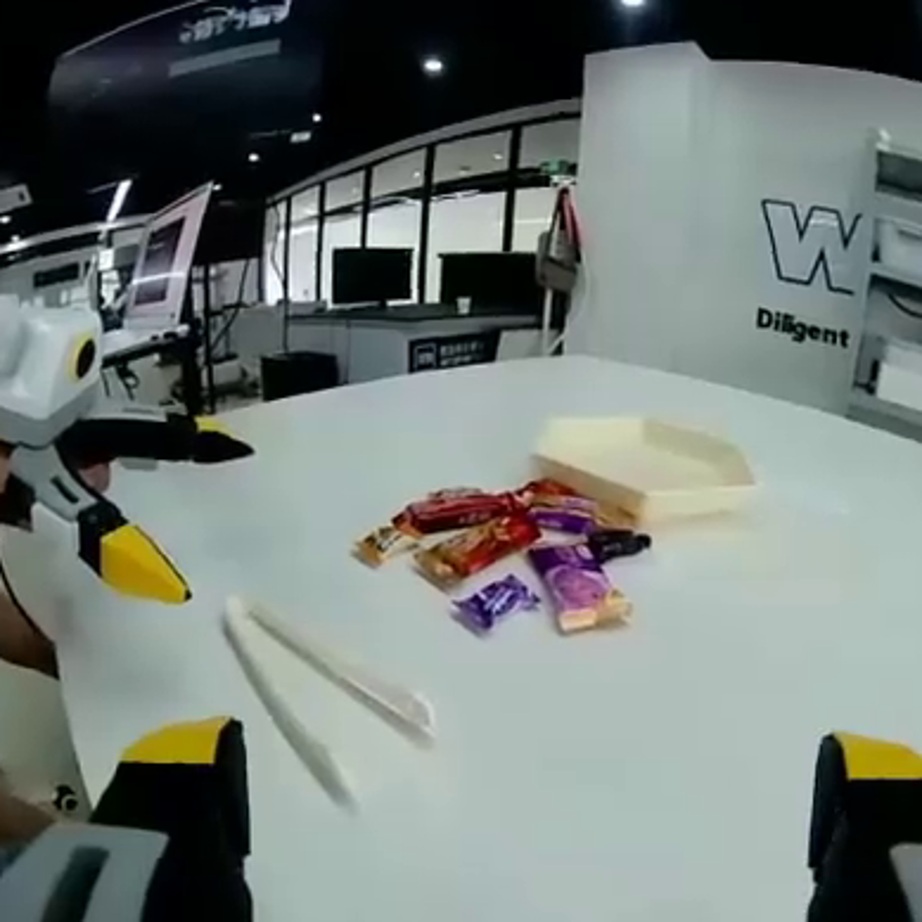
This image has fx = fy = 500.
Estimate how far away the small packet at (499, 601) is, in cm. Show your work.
Physical span ≈ 4.0 cm
Edges: (462, 620), (526, 588)
Span in pixels = √((526 − 462)² + (620 − 588)²) = 72 px
Distance = focal length × physical span / span in pixels = 500 × 4.0 / 72 = 27.8 cm
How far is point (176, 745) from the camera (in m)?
0.078
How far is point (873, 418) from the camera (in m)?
1.857
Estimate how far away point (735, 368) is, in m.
2.425
